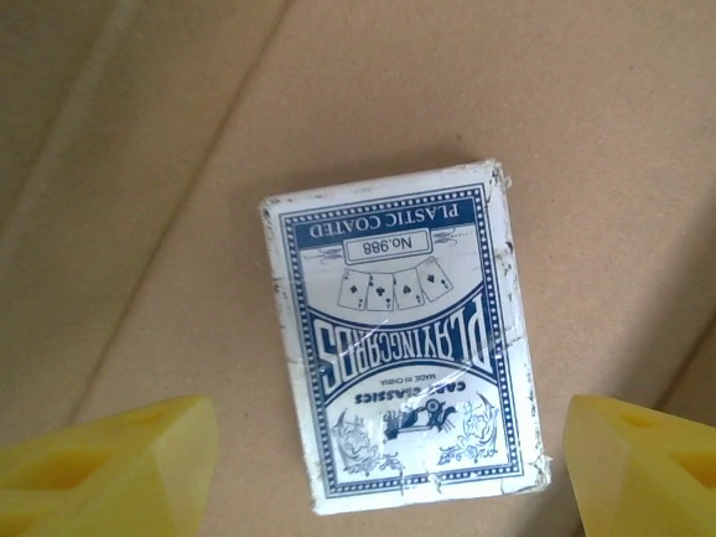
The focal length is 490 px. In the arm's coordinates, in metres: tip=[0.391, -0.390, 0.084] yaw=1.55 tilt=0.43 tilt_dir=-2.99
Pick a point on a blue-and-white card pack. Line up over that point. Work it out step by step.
Blue-and-white card pack: at (401, 339)
Going straight down, the gripper lands at: (400, 369)
Offset right in the picture ≈ 0.001 m
Offset up in the picture ≈ 0.008 m
Picture right, in the arm's axes = (cos(yaw), sin(yaw)) = (cos(1.55), sin(1.55)) = (0.021, 1.000)
Picture up, in the arm's axes = (-sin(yaw), cos(yaw)) = (-1.000, 0.021)
Move = offset right * picture right + offset up * picture up = 0.001 * (0.021, 1.000) + 0.008 * (-1.000, 0.021) = (-0.008, 0.001) m
Goal = tip + move = (0.391, -0.390) + (-0.008, 0.001) = (0.383, -0.389) m
Length of the move = sqrt((-0.008)^2 + 0.001^2) = 0.008 m
Lined up before the move (within 0.02 m)? 0.008 < 0.02, so yes
